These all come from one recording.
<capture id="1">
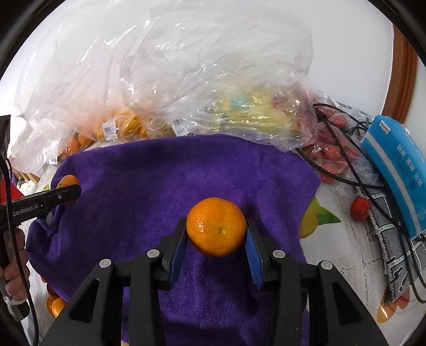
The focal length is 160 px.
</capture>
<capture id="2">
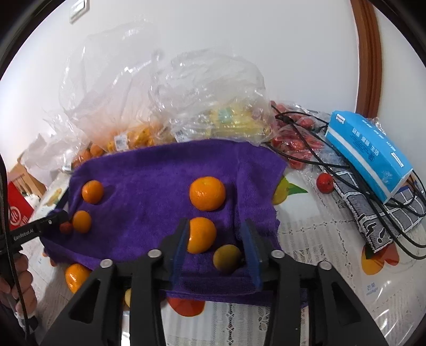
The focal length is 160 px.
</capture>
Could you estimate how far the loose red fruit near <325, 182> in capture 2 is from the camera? 18.0 cm
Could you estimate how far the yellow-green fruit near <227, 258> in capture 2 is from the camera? 12.4 cm
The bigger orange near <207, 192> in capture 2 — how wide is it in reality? 4.1 cm
